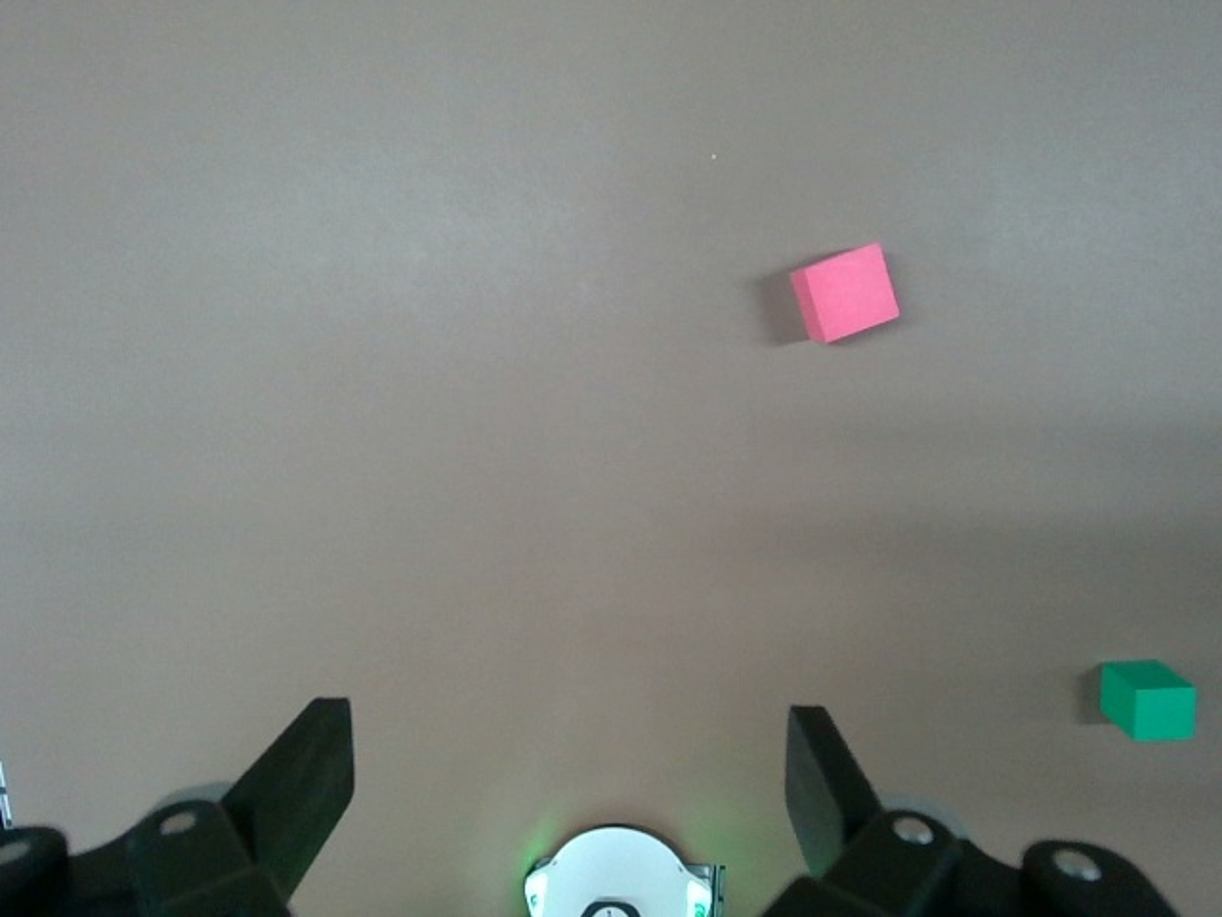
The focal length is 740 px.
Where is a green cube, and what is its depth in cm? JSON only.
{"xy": [1148, 698], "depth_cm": 63.1}
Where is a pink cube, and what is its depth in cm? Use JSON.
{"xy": [846, 297], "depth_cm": 56.8}
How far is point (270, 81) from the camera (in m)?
0.61
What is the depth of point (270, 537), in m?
0.70
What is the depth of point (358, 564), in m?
0.70
